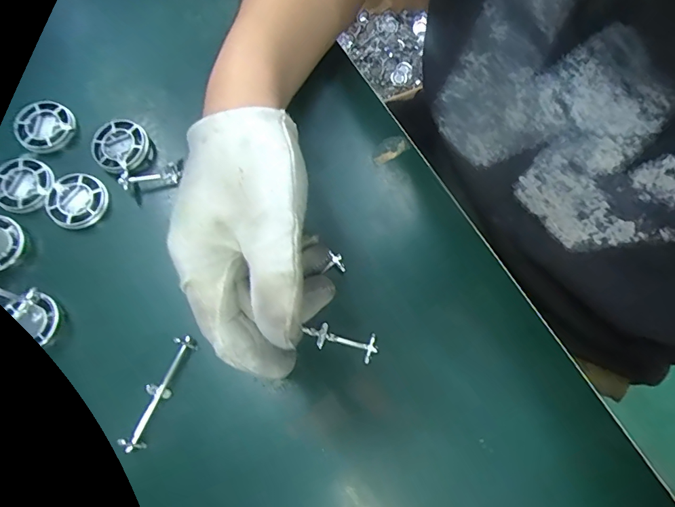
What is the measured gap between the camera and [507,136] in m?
0.345

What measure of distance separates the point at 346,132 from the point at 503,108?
0.414 ft

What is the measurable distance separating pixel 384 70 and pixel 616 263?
0.996m

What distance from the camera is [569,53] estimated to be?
0.282 metres

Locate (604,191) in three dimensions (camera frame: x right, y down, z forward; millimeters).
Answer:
(186, -43, 307)

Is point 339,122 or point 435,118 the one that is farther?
point 435,118

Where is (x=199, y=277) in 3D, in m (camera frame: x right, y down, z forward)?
(-0.064, 0.011, 0.205)

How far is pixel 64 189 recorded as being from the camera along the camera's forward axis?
0.307 meters

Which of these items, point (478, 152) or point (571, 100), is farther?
point (478, 152)

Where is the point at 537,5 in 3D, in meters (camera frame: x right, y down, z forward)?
(0.124, -0.153, 0.273)

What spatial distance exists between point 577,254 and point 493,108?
131 mm

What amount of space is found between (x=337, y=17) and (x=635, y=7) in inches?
7.18

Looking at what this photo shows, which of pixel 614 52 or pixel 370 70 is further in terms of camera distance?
pixel 370 70

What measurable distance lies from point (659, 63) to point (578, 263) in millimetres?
161

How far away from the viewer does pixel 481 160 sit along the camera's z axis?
362 mm

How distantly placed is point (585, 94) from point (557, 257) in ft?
0.418

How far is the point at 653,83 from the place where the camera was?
0.238 meters

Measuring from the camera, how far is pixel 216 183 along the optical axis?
0.670 feet

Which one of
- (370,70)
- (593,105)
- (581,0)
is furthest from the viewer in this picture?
(370,70)

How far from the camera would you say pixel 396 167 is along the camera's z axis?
326 millimetres

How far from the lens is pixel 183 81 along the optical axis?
1.461 ft

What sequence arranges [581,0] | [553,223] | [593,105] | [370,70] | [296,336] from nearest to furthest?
1. [296,336]
2. [581,0]
3. [593,105]
4. [553,223]
5. [370,70]

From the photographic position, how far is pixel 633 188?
0.952 feet
